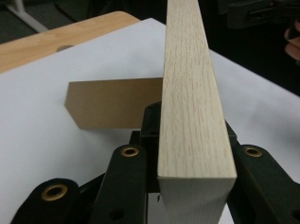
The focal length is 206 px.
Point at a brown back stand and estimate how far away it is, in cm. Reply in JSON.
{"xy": [112, 100], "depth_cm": 23.8}
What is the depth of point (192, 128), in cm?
7.1
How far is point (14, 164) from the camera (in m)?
0.221
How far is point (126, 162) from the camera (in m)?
0.071
